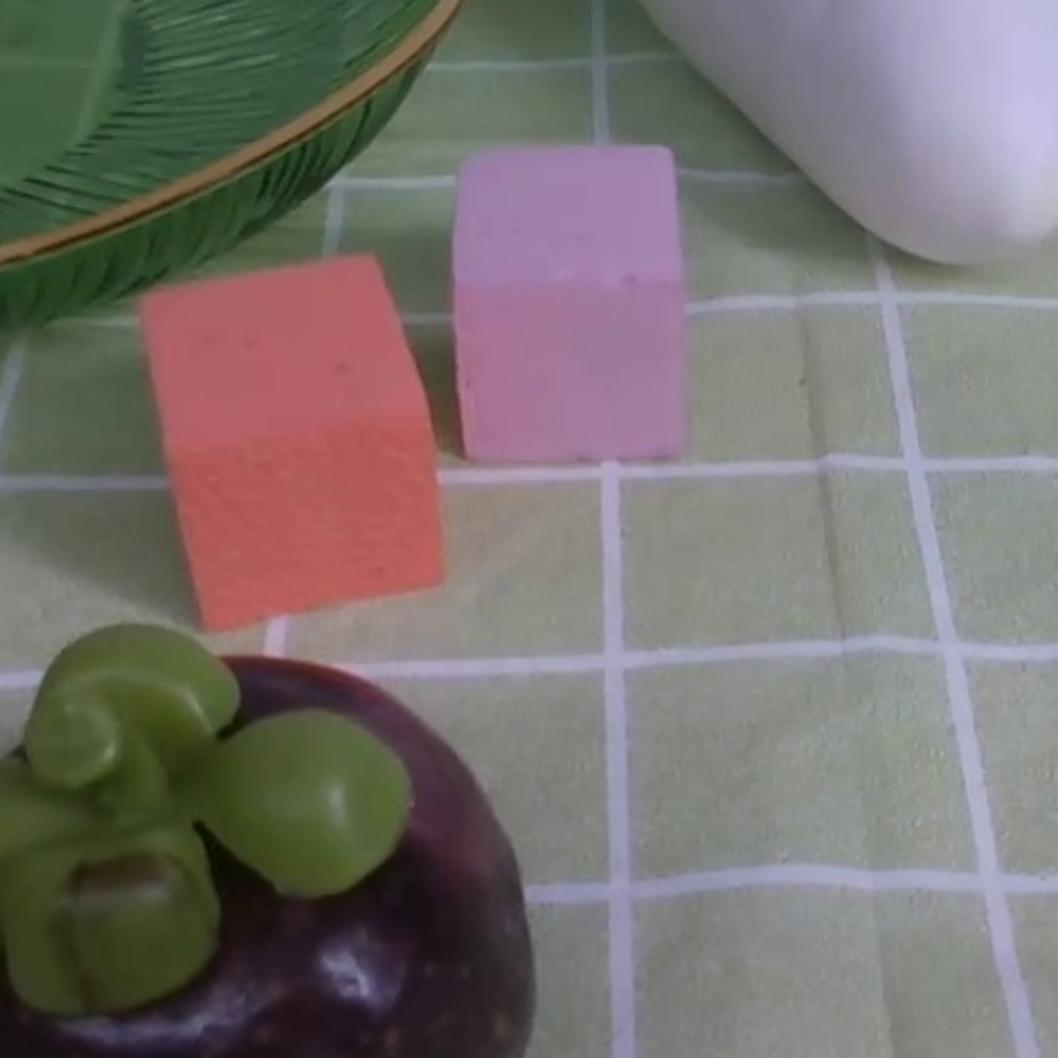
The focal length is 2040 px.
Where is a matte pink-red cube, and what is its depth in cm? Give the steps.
Position in the image: (572, 255)
Edge pixels: (564, 148), (574, 461)
Apparent size = √((574 - 564)² + (461 - 148)²) = 313 px
Physical size ≈ 4.7 cm
Depth = focal length × physical size / apparent size = 2040 × 4.7 / 313 = 30.6 cm
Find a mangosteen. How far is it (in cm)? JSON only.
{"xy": [212, 892], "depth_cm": 19.2}
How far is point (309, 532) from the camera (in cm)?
28.2
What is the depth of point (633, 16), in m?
0.408
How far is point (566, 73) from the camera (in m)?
0.393
